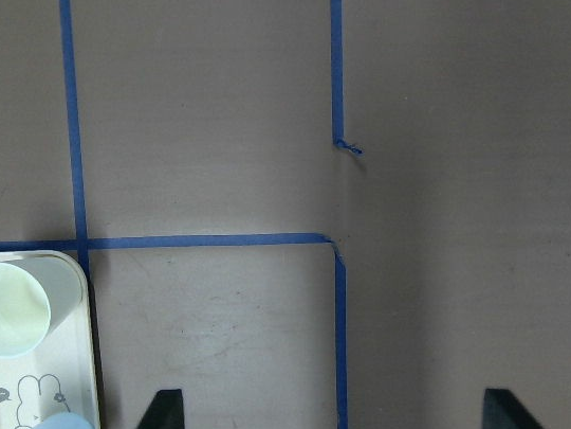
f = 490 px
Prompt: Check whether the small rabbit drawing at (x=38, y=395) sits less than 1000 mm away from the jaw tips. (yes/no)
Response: Yes.

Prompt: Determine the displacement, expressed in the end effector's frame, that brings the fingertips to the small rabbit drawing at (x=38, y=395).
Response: Left by 270 mm, down by 147 mm, forward by 301 mm.

